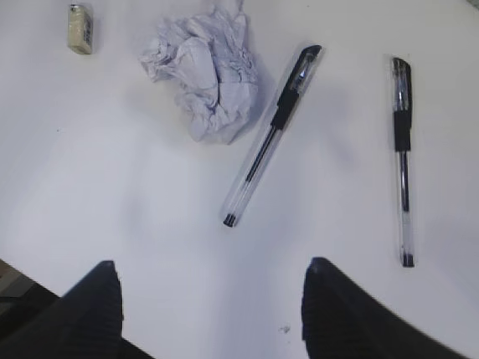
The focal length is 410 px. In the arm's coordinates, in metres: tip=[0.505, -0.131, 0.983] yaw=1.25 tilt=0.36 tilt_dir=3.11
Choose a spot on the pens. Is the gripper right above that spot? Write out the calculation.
Pens: at (272, 138)
Going straight down, the gripper lands at: (232, 196)
Error right in the image: about 0.030 m
Error up in the image: about 0.045 m
Image right, in the arm's axes = (cos(yaw), sin(yaw)) = (cos(1.25), sin(1.25)) = (0.315, 0.949)
Image up, in the arm's axes = (-sin(yaw), cos(yaw)) = (-0.949, 0.315)
Move = error right * image right + error up * image up = 0.030 * (0.315, 0.949) + 0.045 * (-0.949, 0.315) = (-0.033, 0.043) m
New position = tip + move = (0.505, -0.131) + (-0.033, 0.043) = (0.472, -0.088) m
Length of the move = sqrt((-0.033)^2 + 0.043^2) = 0.054 m
Lined up (within 0.02 m)? 0.054 >= 0.02, so no
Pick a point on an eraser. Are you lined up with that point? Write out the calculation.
Eraser: at (79, 28)
Going straight down, the gripper lands at: (232, 196)
Error right in the image: about -0.116 m
Error up in the image: about 0.129 m
Image right, in the arm's axes = (cos(yaw), sin(yaw)) = (cos(1.25), sin(1.25)) = (0.315, 0.949)
Image up, in the arm's axes = (-sin(yaw), cos(yaw)) = (-0.949, 0.315)
Move = error right * image right + error up * image up = -0.116 * (0.315, 0.949) + 0.129 * (-0.949, 0.315) = (-0.159, -0.069) m
New position = tip + move = (0.505, -0.131) + (-0.159, -0.069) = (0.346, -0.200) m
Length of the move = sqrt((-0.159)^2 + (-0.069)^2) = 0.173 m
Lined up (within 0.02 m)? 0.173 >= 0.02, so no
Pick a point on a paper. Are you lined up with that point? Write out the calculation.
Paper: at (207, 71)
Going straight down, the gripper lands at: (232, 196)
Error right in the image: about -0.016 m
Error up in the image: about 0.090 m
Image right, in the arm's axes = (cos(yaw), sin(yaw)) = (cos(1.25), sin(1.25)) = (0.315, 0.949)
Image up, in the arm's axes = (-sin(yaw), cos(yaw)) = (-0.949, 0.315)
Move = error right * image right + error up * image up = -0.016 * (0.315, 0.949) + 0.090 * (-0.949, 0.315) = (-0.090, 0.013) m
New position = tip + move = (0.505, -0.131) + (-0.090, 0.013) = (0.415, -0.118) m
Length of the move = sqrt((-0.090)^2 + 0.013^2) = 0.091 m
Lined up (within 0.02 m)? 0.091 >= 0.02, so no
